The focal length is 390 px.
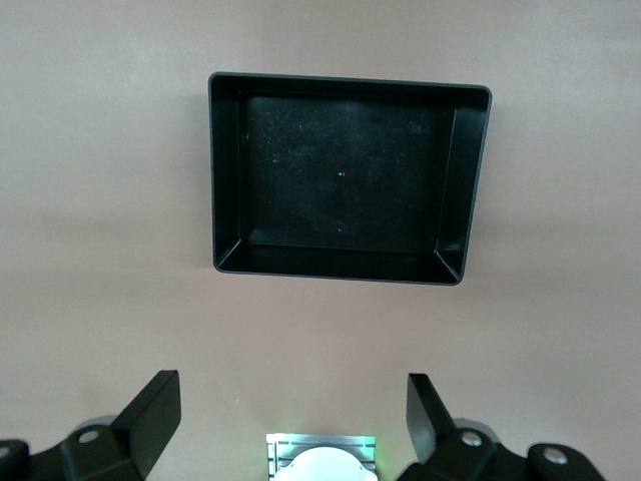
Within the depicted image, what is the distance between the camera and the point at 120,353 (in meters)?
0.639

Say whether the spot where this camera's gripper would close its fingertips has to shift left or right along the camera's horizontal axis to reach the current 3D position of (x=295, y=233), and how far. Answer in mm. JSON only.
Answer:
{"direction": "left", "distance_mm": 29}

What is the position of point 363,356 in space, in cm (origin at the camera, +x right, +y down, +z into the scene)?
(6.5, 18.6, 63.2)

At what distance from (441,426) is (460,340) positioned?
0.549 m

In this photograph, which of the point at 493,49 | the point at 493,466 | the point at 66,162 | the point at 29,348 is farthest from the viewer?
the point at 29,348

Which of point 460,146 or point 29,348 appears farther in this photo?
point 29,348

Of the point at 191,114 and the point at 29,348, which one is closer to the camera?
the point at 191,114

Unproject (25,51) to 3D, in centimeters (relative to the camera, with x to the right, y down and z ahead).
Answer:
(-39.8, -25.5, 51.4)

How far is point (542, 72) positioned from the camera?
507 mm

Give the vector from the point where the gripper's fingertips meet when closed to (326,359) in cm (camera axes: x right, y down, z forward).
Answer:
(1.6, 13.2, 47.1)

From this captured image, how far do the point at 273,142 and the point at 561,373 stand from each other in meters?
0.588

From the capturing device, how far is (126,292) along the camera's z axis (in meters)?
0.608

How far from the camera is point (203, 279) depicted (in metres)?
0.599

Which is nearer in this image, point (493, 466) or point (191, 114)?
point (493, 466)

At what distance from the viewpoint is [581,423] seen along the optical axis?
658 millimetres

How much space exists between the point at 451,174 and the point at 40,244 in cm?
62.0

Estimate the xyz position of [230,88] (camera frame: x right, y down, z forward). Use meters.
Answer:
(-0.117, -0.195, 0.491)

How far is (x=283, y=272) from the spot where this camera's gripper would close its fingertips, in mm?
336

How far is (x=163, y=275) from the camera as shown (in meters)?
0.599

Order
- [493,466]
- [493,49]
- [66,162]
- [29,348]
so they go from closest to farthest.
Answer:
[493,466]
[493,49]
[66,162]
[29,348]

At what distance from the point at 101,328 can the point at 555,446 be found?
2.232 feet

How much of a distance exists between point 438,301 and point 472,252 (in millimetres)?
92

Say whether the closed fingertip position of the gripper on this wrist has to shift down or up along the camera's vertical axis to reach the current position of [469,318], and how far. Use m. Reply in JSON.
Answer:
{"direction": "down", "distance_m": 0.060}

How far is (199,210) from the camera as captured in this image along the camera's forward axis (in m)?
0.570

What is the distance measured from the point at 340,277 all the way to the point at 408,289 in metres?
0.153

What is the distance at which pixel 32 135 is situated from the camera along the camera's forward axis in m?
0.544

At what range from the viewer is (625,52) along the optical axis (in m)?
0.498
